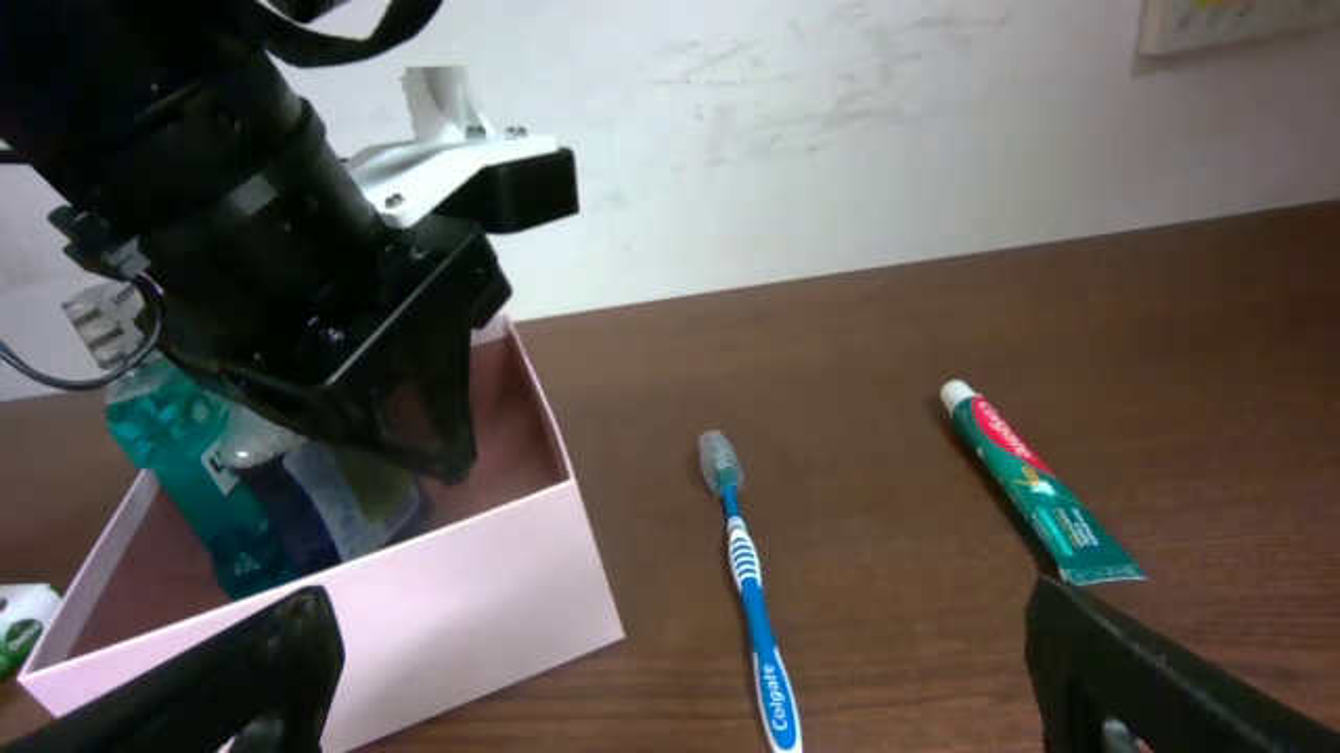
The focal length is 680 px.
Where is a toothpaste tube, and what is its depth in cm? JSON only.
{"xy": [1091, 557], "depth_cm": 28.2}
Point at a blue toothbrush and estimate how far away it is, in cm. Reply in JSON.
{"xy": [723, 473], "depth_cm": 36.5}
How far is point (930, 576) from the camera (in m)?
0.301
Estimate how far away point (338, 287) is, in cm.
17.9
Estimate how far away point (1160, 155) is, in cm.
54.4
